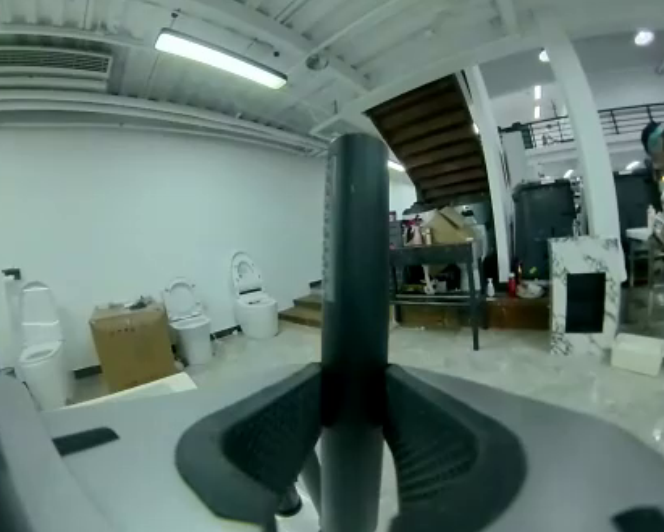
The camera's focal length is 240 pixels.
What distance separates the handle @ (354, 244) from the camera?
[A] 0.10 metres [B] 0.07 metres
A
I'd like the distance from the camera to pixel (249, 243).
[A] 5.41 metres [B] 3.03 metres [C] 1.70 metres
B
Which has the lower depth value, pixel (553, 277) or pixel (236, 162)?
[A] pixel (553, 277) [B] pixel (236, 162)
A
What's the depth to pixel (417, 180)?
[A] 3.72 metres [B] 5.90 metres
A
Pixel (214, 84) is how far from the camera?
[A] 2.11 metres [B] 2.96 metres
A
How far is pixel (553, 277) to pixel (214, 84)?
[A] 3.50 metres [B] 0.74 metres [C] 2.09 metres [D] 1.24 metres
A
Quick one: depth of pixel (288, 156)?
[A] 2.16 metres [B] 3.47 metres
B
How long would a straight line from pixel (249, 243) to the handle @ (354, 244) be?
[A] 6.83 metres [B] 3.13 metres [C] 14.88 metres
B
